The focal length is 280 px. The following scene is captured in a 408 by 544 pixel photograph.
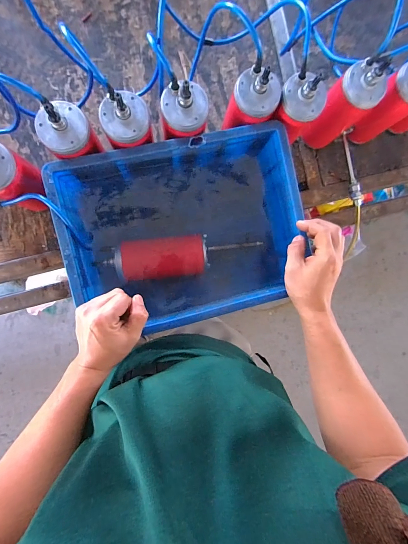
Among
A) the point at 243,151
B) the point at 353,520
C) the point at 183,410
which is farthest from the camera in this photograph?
the point at 243,151

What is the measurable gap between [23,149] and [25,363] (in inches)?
42.71

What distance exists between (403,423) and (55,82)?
6.711 ft

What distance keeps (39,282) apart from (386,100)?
973mm

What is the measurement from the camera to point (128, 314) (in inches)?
15.45

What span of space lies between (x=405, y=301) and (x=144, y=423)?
63.70 inches

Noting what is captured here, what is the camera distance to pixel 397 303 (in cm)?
146.1

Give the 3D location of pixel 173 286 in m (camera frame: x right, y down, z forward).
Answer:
(-0.062, 0.030, 0.559)

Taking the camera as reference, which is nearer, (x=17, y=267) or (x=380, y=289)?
(x=17, y=267)

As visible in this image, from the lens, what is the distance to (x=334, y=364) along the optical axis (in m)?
0.404

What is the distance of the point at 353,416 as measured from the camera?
0.381 metres

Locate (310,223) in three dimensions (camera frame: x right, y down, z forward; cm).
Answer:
(16.8, -7.7, 43.8)

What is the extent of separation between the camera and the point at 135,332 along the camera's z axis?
38.8 cm

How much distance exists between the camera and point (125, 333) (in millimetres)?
383

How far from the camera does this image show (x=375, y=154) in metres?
0.635

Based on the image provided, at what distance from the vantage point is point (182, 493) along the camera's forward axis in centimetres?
20.7

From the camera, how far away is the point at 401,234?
4.750 ft

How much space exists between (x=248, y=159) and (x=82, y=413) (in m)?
0.504

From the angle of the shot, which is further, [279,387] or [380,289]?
[380,289]

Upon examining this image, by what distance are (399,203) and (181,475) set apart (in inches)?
27.70

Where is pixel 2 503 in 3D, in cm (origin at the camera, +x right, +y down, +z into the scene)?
(-21.6, 24.9, 29.8)

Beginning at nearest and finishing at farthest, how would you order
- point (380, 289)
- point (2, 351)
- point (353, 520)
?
point (353, 520) → point (2, 351) → point (380, 289)

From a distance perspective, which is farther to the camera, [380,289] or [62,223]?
[380,289]
